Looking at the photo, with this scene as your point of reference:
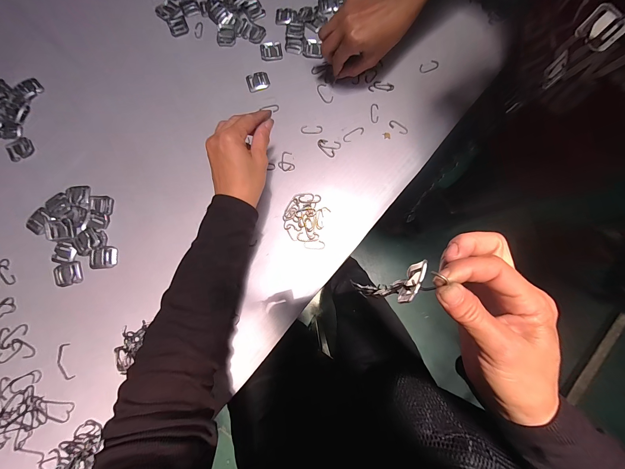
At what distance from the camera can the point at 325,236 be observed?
0.376 metres

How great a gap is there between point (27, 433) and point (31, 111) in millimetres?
456

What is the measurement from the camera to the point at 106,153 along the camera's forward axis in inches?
15.45

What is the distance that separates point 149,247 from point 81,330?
137mm

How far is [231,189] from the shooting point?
0.903 feet

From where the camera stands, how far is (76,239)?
0.371 metres

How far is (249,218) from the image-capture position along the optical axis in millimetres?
286

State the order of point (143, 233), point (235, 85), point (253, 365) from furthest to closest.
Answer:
point (235, 85) → point (143, 233) → point (253, 365)

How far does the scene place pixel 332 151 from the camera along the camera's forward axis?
0.400 m

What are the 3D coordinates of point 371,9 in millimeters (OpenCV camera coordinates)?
(74, -281, 328)

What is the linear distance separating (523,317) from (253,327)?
0.293 m

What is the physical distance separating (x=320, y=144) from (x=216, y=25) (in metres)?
0.275

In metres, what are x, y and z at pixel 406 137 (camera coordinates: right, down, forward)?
(0.144, -0.150, 0.405)

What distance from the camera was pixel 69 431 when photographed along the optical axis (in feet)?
1.085

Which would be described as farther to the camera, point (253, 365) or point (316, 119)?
point (316, 119)

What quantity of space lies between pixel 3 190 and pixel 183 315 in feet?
1.266

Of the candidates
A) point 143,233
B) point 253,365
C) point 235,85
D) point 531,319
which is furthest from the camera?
point 235,85

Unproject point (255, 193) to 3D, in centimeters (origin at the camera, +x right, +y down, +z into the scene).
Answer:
(-6.3, -4.5, 29.0)

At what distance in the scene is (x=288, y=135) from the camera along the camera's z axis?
0.406 metres

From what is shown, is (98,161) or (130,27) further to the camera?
(130,27)

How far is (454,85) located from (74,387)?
697mm

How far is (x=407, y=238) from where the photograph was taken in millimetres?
1082

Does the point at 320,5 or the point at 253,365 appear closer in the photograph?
the point at 253,365
